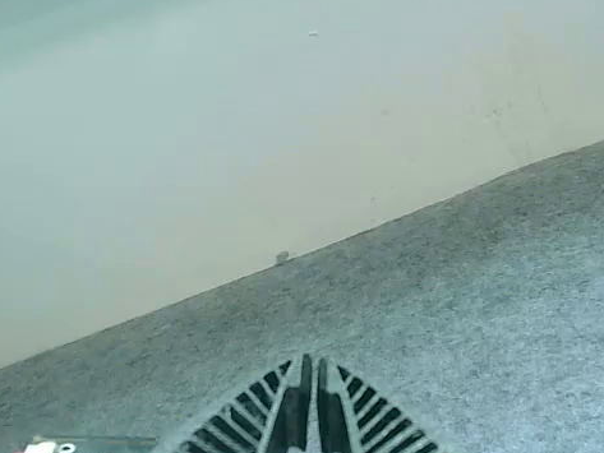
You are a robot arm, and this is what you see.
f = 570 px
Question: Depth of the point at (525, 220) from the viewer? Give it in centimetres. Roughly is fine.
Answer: It's roughly 39 cm from the lens.

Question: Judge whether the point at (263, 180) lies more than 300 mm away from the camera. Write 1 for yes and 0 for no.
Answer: 1

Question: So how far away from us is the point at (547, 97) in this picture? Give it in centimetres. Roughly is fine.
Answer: The camera is 44 cm from the point at (547, 97).

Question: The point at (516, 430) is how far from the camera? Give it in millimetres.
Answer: 244 mm, roughly.

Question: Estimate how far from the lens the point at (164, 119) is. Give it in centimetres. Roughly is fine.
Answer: Its depth is about 42 cm.

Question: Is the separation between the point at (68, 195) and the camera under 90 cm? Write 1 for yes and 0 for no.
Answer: 1

